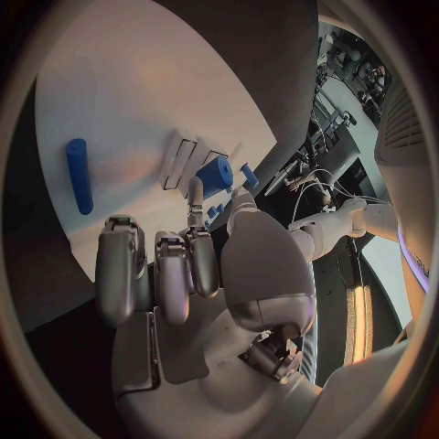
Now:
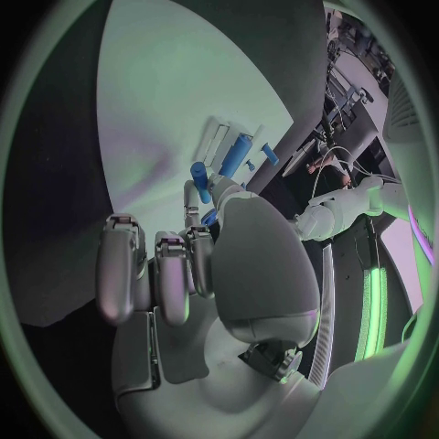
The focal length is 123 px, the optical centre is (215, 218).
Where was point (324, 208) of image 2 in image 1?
[304, 233]
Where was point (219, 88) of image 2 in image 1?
[183, 93]
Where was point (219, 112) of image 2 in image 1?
[185, 125]
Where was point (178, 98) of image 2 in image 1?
[129, 104]
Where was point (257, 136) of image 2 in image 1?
[234, 156]
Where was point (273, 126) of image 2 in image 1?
[253, 146]
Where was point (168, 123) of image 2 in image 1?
[118, 135]
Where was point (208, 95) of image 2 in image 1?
[169, 102]
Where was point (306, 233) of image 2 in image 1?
hidden
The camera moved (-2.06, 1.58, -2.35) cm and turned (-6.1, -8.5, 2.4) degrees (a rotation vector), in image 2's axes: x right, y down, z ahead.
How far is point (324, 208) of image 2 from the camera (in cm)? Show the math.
Match in image 1: (304, 233)
Lens distortion: too large to triangulate
Depth by eye ≈ 27.2 cm
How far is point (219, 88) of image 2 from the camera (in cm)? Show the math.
Match in image 1: (183, 93)
Lens distortion: too large to triangulate
Depth by eye ≈ 9.3 cm
